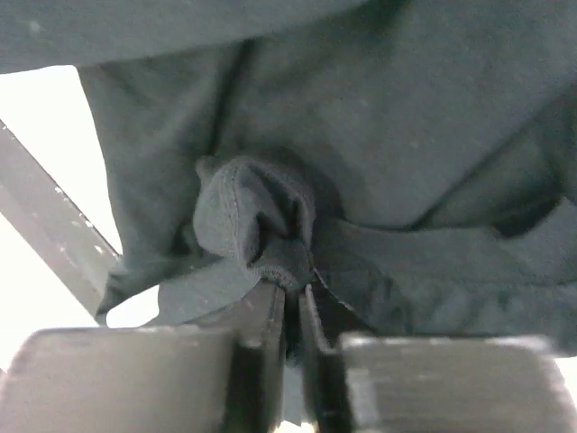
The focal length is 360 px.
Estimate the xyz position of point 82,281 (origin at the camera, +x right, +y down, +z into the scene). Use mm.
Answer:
(-201, 56, 332)

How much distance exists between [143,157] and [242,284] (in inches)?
2.81

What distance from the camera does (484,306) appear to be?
0.498 feet

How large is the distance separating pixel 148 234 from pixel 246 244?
0.08 m

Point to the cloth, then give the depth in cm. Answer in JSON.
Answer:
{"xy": [406, 135], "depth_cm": 12.5}

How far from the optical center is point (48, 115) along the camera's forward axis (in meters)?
0.24

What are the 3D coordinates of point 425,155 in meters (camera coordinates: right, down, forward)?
(0.046, -0.023, 0.124)

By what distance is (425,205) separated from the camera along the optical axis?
13.4 centimetres

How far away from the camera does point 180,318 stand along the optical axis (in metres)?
0.18

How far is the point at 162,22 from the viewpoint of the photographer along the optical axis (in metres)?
0.10

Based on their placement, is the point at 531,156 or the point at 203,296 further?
the point at 203,296

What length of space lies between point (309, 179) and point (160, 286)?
99 millimetres

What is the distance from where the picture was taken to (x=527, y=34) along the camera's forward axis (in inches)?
3.79

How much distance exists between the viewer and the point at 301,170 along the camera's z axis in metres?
0.15

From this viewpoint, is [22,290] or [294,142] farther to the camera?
[22,290]

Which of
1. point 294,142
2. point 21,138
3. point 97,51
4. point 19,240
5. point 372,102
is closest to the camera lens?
point 97,51

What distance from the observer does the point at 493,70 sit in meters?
0.10
